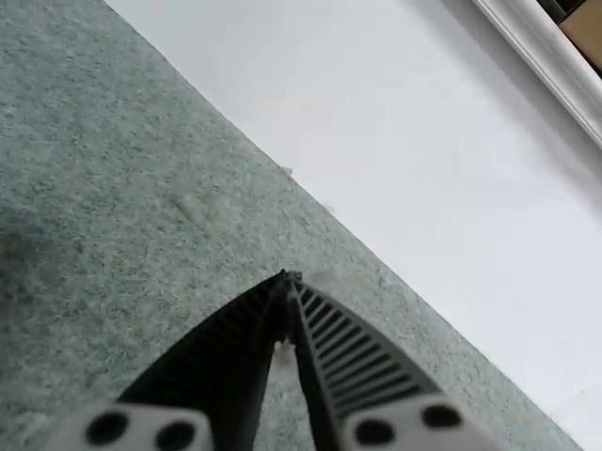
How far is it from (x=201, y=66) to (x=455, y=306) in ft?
1.26

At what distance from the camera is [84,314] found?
8.02 inches

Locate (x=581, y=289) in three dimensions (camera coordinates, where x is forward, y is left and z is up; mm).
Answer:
(451, -299, -67)

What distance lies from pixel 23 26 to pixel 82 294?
224mm

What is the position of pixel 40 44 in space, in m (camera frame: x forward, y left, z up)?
(0.308, 0.189, 0.133)

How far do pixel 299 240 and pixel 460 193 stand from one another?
0.17 metres

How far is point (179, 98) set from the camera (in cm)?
39.7

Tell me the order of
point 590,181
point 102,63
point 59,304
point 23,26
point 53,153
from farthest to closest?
point 590,181, point 102,63, point 23,26, point 53,153, point 59,304

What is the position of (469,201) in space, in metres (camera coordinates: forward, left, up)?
(0.432, -0.172, 0.026)

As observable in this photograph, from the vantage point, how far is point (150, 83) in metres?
0.38

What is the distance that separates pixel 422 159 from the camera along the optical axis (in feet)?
1.38

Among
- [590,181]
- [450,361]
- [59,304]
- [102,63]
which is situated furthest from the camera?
[450,361]

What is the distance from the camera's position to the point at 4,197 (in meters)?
0.21

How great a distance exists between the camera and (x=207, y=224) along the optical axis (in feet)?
1.02

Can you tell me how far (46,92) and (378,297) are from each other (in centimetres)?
32.8

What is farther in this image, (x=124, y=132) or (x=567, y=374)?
(x=567, y=374)

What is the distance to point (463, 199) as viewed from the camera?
0.43 meters

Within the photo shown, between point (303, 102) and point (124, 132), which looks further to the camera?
point (303, 102)

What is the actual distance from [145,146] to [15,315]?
0.551 ft

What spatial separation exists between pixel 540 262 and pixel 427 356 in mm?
158

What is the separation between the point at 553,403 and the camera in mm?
532

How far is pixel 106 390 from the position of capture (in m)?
0.19

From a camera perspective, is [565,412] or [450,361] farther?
[565,412]
